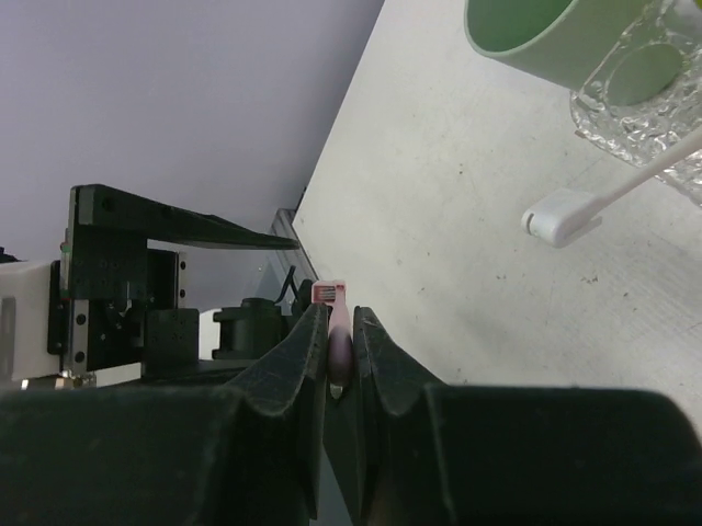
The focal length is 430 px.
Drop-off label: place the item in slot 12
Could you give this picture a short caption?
Robot gripper over a white tabletop

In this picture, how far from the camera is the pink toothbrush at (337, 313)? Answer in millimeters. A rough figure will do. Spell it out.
One hundred thirty-four millimetres

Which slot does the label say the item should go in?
Slot 12

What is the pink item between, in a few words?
The black gripper's fingers

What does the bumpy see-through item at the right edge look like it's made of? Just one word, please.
Glass

